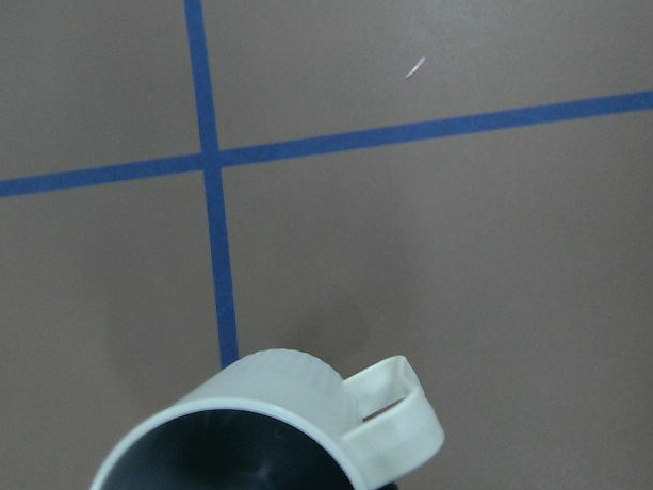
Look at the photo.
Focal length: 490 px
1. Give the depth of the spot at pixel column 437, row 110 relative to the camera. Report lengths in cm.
26.7 cm
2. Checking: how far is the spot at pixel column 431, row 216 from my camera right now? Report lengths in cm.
26.1 cm
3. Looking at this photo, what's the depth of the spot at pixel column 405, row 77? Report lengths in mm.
270 mm
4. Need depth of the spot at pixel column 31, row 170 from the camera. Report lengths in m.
0.280 m
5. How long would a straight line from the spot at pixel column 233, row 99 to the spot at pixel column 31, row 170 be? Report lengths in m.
0.123 m
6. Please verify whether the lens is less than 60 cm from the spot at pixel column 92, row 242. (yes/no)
yes
